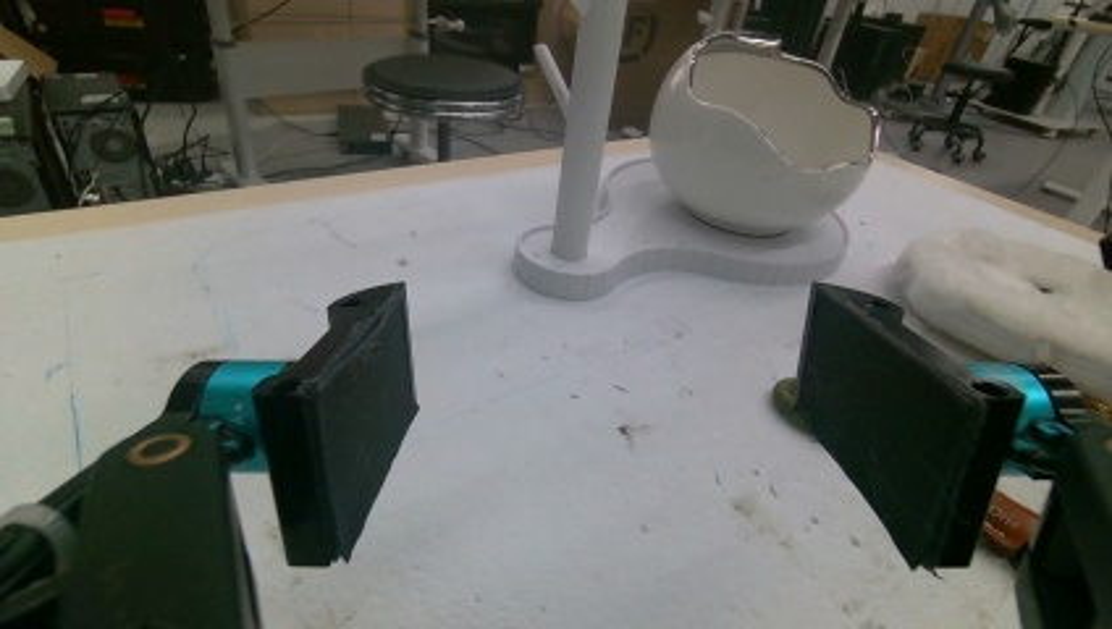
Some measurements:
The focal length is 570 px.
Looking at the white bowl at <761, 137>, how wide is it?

approx. 124 millimeters

